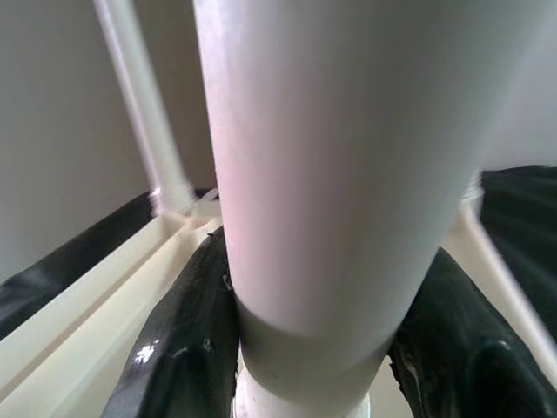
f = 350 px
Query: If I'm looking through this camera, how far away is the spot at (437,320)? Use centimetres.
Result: 6.1 cm
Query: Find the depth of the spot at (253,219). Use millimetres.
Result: 54 mm
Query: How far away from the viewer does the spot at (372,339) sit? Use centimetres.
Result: 6.4 cm
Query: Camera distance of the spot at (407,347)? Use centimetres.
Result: 6.5 cm
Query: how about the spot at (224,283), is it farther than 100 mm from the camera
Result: no
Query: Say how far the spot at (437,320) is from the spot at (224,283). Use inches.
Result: 1.5 in
